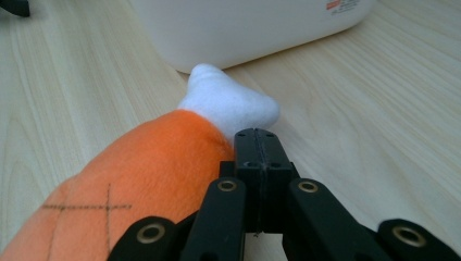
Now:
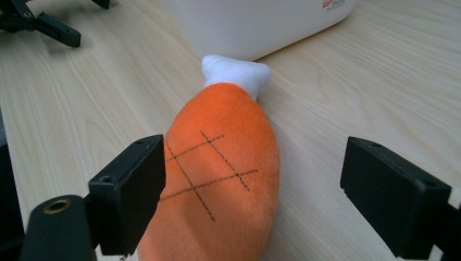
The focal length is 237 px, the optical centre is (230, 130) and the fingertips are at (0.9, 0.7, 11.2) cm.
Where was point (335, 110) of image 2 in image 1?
[321, 150]
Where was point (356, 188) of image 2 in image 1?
out of view
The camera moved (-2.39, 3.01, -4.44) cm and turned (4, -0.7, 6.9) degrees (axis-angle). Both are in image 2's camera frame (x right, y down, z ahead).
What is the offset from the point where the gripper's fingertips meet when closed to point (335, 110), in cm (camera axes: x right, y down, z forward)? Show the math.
In image 1: (321, 150)
Lens distortion: small
With the camera's turn undone = (321, 150) rotated by (-4, 0.7, -6.9) degrees = (328, 155)
Shift in y = 155 - 110 = 45 px
Pixels from centre = 155 - 130 = 25 px
Depth = (focal length × move down - pixels from centre × move ahead) / shift = (237 × 3.01 - 25 × (-4.44)) / 45 = (713.37 - (-111)) / 45 = 824.37 / 45 = 18.3 cm
Right of the camera = (x - centre x) × depth / focal length = (335 - 230) × 18.3 / 237 = 8.1 cm
Down from the camera = (y - centre y) × depth / focal length = (110 - 130) × 18.3 / 237 = -1.5 cm
Offset = (right, down, depth) - fingertips = (8.1, -1.5, 18.3) - (0.9, 0.7, 11.2) = (7.2, -2.2, 7.1) cm
Between the fingers? no
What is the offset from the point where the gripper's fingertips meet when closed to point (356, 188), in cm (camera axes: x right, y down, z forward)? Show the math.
In image 1: out of view, so can't triangulate
Depth by eye ≈ 8.7 cm
Right of the camera = (x - centre x) × depth / focal length = (356 - 230) × 8.7 / 237 = 4.6 cm
Down from the camera = (y - centre y) × depth / focal length = (188 - 130) × 8.7 / 237 = 2.1 cm
Offset = (right, down, depth) - fingertips = (4.6, 2.1, 8.7) - (0.9, 0.7, 11.2) = (3.7, 1.4, -2.5) cm
Between the fingers? maybe
